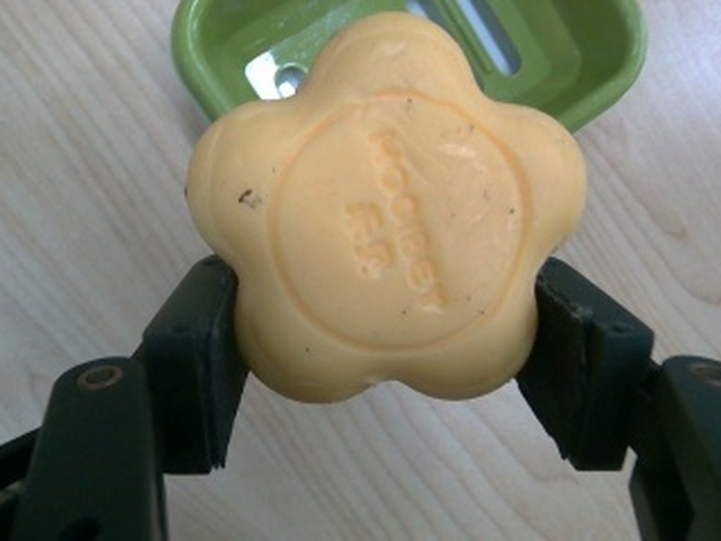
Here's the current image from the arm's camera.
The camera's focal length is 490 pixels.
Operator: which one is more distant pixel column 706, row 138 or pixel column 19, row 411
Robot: That would be pixel column 706, row 138.
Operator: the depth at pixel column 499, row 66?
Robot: Roughly 160 mm from the viewpoint.
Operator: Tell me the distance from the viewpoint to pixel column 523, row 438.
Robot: Approximately 187 mm.
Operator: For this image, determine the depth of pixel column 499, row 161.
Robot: About 56 mm.
